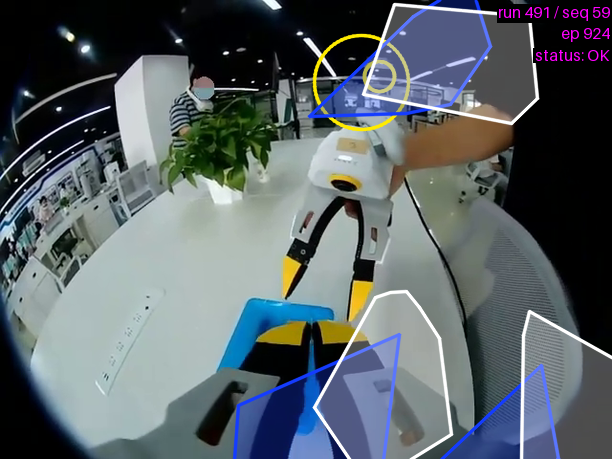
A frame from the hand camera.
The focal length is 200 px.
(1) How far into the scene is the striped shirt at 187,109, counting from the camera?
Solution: approximately 987 millimetres
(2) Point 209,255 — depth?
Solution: approximately 435 millimetres
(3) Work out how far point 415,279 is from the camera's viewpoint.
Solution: approximately 328 millimetres
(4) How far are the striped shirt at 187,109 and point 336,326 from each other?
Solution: approximately 1491 millimetres
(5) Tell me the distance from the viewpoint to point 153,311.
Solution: approximately 293 millimetres
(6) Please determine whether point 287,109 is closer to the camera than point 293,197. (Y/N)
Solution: N
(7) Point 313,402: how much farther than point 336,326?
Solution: approximately 74 millimetres
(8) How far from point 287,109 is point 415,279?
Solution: approximately 1805 millimetres
